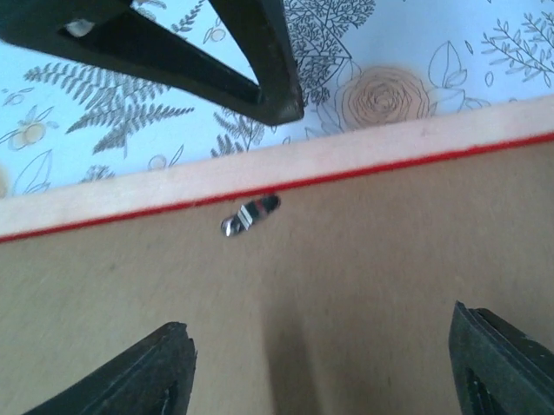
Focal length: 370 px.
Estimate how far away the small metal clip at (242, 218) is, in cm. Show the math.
Physical size ≈ 2.4 cm
Edge pixels: (222, 232), (276, 196)
Size in the image = √((276 - 222)² + (232 - 196)²) = 65 px
Distance = focal length · physical size / size in the image = 370 · 2.4 / 65 = 13.7 cm
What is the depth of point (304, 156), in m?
0.141
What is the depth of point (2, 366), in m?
0.134
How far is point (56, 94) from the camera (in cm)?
18.4
